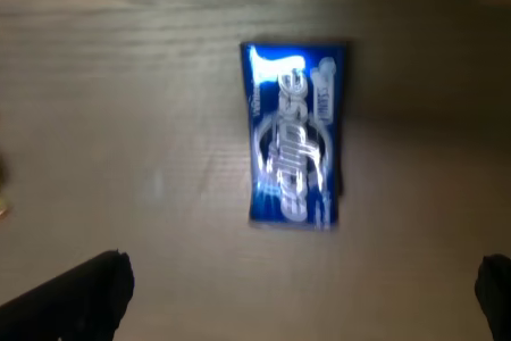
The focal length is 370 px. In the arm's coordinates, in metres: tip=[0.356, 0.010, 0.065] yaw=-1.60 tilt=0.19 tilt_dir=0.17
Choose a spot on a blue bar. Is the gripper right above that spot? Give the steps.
Blue bar: pixel (293, 137)
Going straight down, the gripper lands at: (315, 173)
Gap right in the image: about -0.009 m
Gap up in the image: about 0.015 m
Image right, in the arm's axes = (cos(yaw), sin(yaw)) = (cos(-1.60), sin(-1.60)) = (-0.029, -1.000)
Image up, in the arm's axes = (-sin(yaw), cos(yaw)) = (1.000, -0.029)
Move = gap right * image right + gap up * image up = -0.009 * (-0.029, -1.000) + 0.015 * (1.000, -0.029) = (0.015, 0.009) m
New position = tip + move = (0.356, 0.010) + (0.015, 0.009) = (0.371, 0.019) m
Distance to move = sqrt(0.015^2 + 0.009^2) = 0.017 m
Lined up (within 0.02 m)? 0.017 < 0.02, so yes
